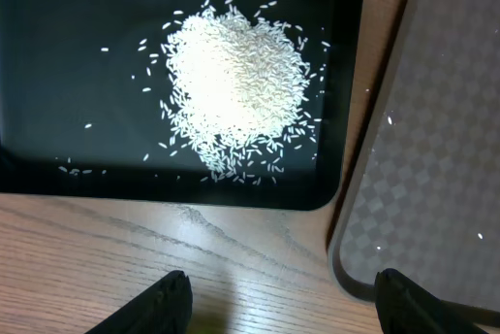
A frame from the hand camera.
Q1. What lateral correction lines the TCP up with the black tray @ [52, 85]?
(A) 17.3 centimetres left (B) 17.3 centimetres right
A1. A

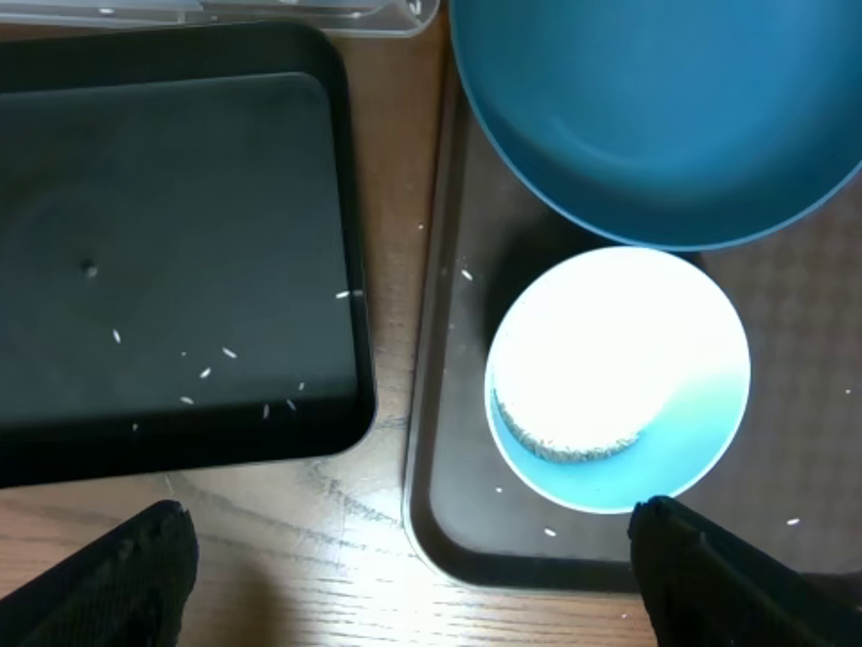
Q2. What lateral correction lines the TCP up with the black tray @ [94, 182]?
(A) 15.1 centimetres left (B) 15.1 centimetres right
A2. A

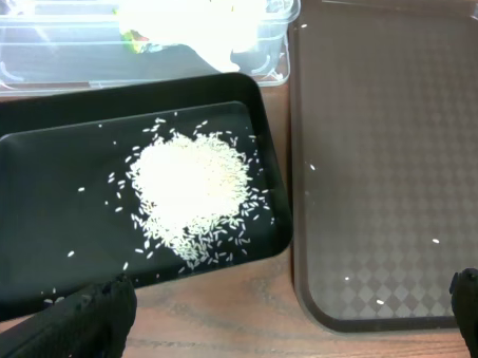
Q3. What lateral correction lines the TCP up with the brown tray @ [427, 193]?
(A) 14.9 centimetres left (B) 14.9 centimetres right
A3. B

